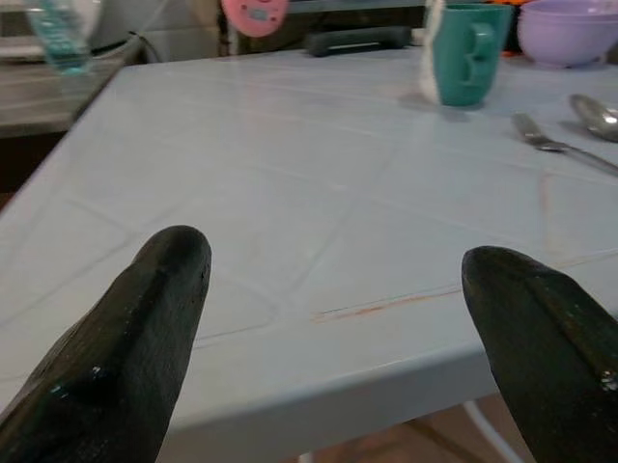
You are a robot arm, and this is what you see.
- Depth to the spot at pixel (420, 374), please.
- ~15.2 cm
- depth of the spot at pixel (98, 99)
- ~49.7 cm
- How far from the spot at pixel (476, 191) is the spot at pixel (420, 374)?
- ~15.3 cm
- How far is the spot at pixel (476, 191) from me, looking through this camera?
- ~26.2 cm
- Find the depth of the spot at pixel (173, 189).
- ~27.9 cm
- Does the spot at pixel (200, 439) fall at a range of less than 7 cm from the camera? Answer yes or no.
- No
